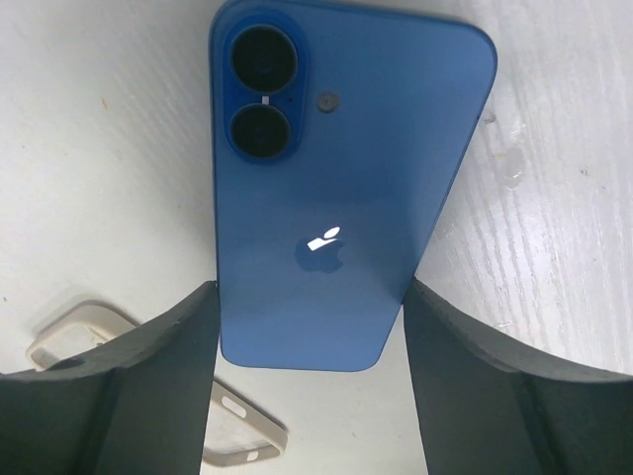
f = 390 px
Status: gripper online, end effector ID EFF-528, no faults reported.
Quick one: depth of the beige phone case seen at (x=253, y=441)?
The camera is separated from the beige phone case seen at (x=253, y=441) by 26 centimeters.
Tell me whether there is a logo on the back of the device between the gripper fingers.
Yes, there is.
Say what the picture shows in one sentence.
Two dark gripper fingers are on either side of a blue phone on a whitish surface, with a beige phone case nearby.
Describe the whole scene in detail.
A blue phone lies face down on a pale, wood-grained surface, with its two camera lenses at the upper left and an apple logo on its back. Two dark gripper fingers reach in from the bottom on either side of the phone. A beige phone case lies at the lower left, partly hidden behind the left finger.
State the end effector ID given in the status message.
EFF-528
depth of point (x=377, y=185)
Point (x=377, y=185) has a depth from the camera of 11 centimeters.
